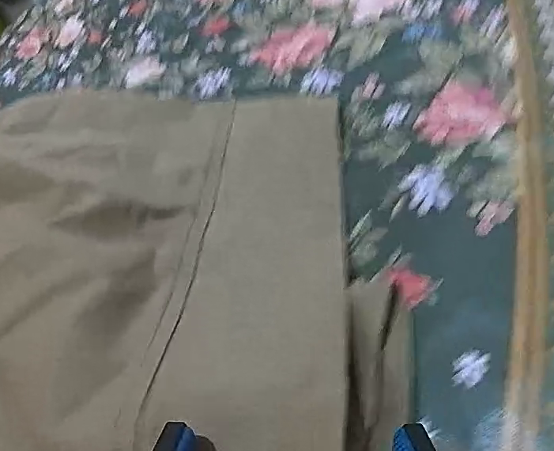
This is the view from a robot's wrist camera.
If I'm looking through this camera, how far away is pixel <91, 356>? Answer in centimeters. Roughly is fine. Tell me briefly.
Answer: 15 cm from the camera.
How much distance separates the camera from the pants at <52, 286>? Answer in centimeters. Roughly is fine. Tell me briefly.
Answer: It's 17 cm away.
Is pixel <326, 18> less than 70 cm out from the lens? Write 1 for yes and 0 for no.
Answer: 1
the camera and pixel <250, 324> more than 26 cm apart? Write 1 for yes and 0 for no.
Answer: 0
Report the depth value at pixel <280, 289>. Answer in centimeters. Roughly is fine. Tell me briefly.
Answer: Roughly 16 cm from the viewpoint.
Tell me if pixel <332, 381> is nearer to the camera than 5 cm. Write 1 for yes and 0 for no.
Answer: 0
Tell me the distance between the pants at <52, 286> and pixel <256, 30>. Answer in centimeters. Roughly is fine. Tell me briefly.
Answer: Somewhere around 28 cm.
